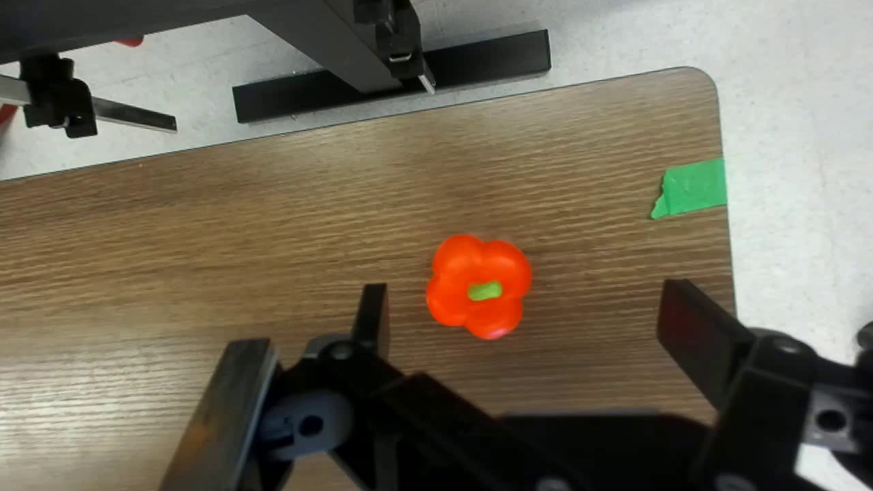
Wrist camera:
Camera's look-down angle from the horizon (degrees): 79
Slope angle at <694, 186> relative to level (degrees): 1
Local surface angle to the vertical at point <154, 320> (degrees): 90
